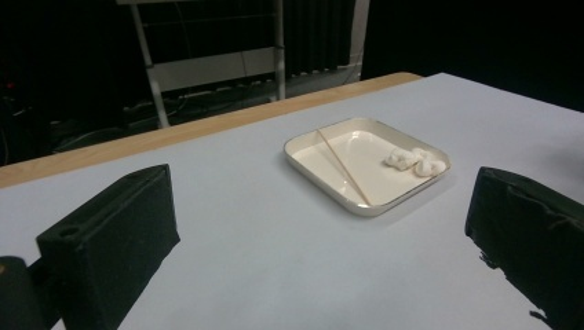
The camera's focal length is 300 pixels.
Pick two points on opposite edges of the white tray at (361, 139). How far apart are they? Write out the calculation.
Real size ≈ 15.6 cm
Edge pixels: (299, 136), (418, 191)
Size in the image = √((418 − 299)² + (191 − 136)²) = 131 px
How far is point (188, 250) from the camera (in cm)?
25.3
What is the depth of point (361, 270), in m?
0.236
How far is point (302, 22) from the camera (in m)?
2.345
